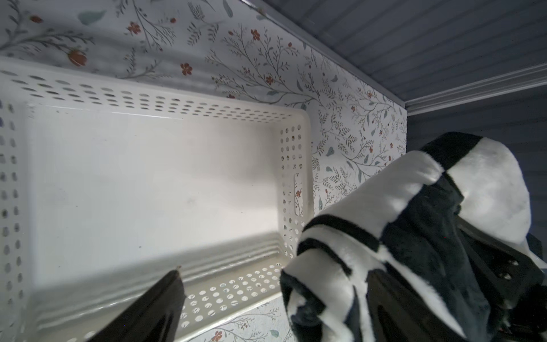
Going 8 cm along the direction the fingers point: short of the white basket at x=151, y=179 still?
Yes.
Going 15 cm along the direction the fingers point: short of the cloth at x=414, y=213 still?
No.
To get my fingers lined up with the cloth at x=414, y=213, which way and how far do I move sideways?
11.6 cm to the right.
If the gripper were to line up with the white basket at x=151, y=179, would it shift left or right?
Left.
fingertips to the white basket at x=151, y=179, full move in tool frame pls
16.2 cm to the left / 3.8 cm down / 16.1 cm forward.
